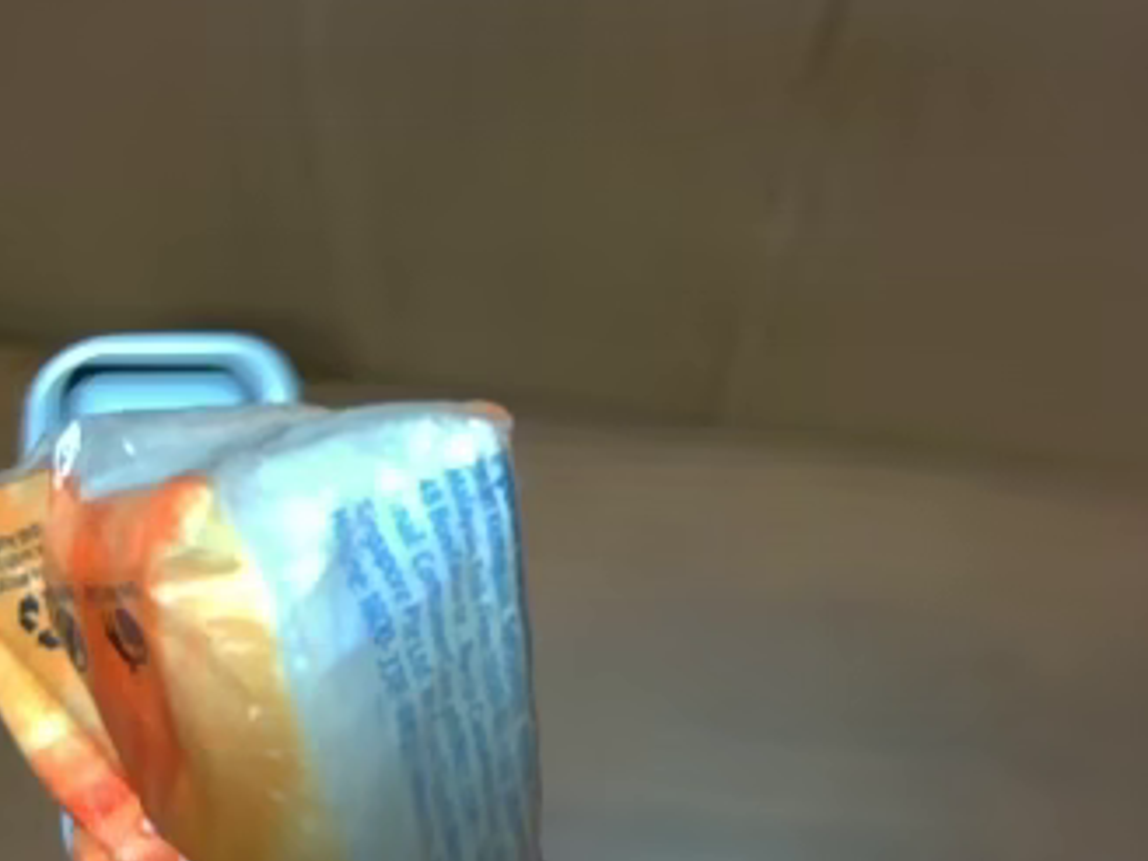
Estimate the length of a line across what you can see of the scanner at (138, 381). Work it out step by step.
Real span ≈ 8.6 cm
Opposite edges: (26, 404), (280, 353)
Span in pixels = √((280 − 26)² + (404 − 353)²) = 259 px
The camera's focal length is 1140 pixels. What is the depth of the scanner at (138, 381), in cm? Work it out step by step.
Distance from the camera = focal length × real span ÷ span in pixels = 1140 × 8.6 ÷ 259 = 37.9 cm
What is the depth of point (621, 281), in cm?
39.5
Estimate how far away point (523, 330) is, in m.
0.43
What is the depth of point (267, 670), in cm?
6.3
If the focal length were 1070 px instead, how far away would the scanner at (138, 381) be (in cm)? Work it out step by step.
Distance from the camera = focal length × real span ÷ span in pixels = 1070 × 8.6 ÷ 259 = 35.5 cm
